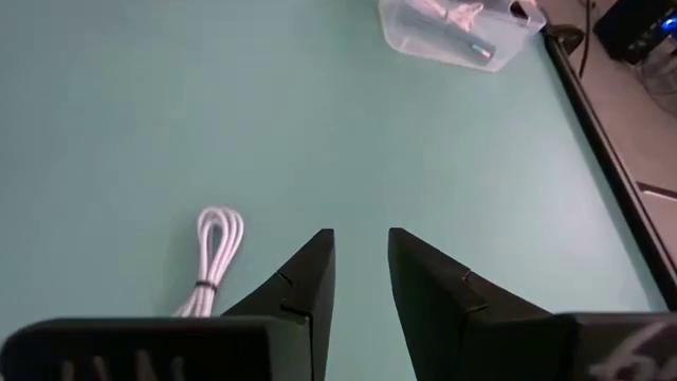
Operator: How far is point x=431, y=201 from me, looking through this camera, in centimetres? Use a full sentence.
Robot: Point x=431, y=201 lies at roughly 32.5 cm from the camera.
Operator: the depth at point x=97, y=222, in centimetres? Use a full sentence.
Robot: The range from the camera to point x=97, y=222 is 23.3 cm.
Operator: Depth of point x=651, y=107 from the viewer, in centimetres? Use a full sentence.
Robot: The distance from the camera to point x=651, y=107 is 244.8 cm.
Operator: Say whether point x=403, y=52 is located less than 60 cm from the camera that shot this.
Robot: Yes
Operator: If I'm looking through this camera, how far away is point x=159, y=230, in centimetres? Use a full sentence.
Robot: The z-distance from the camera to point x=159, y=230 is 24.1 cm.
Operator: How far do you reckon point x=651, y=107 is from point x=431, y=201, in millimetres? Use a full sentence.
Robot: The distance of point x=651, y=107 from point x=431, y=201 is about 3102 mm.
